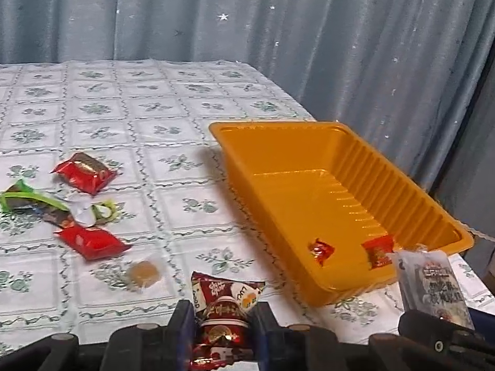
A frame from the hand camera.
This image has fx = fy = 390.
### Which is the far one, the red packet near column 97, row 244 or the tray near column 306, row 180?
The tray.

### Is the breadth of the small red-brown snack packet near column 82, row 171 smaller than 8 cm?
Yes.

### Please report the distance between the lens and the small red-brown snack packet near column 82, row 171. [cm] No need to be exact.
41 cm.

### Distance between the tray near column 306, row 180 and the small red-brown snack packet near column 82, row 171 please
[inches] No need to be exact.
11 in.

